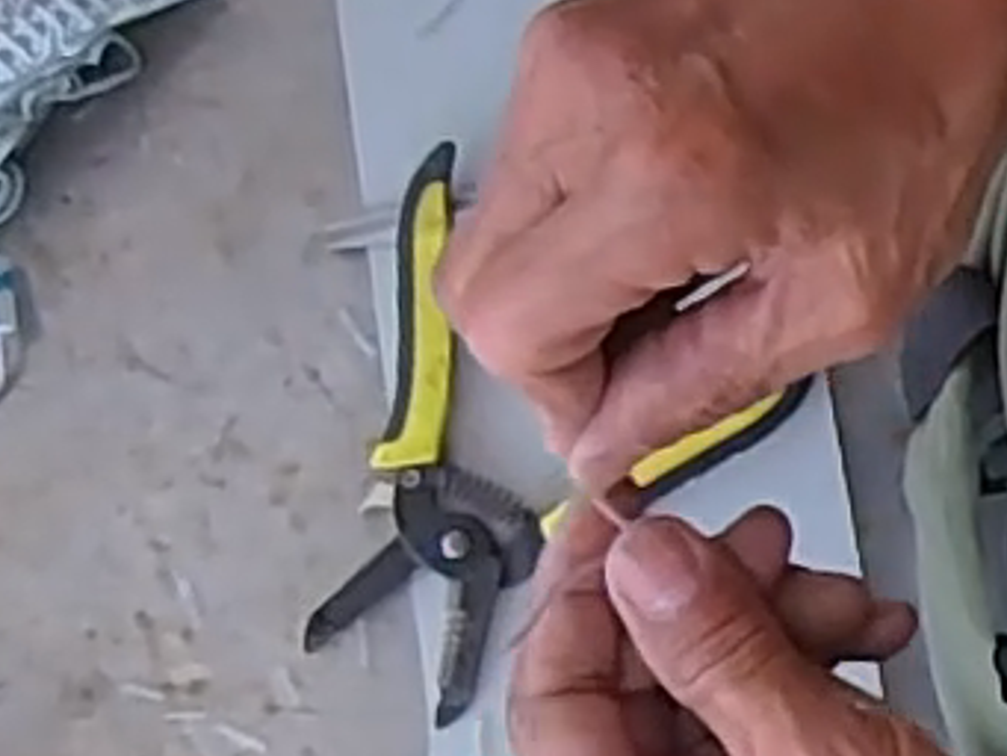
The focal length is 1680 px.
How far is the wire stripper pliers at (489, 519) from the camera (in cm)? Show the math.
Edge pixels: (449, 144), (438, 727)
True size parallel to the image plane ≈ 18.0 cm
Size in pixels = √((449 − 438)² + (727 − 144)²) = 583 px
Distance from the camera = focal length × true size / size in pixels = 1680 × 18.0 / 583 = 51.9 cm
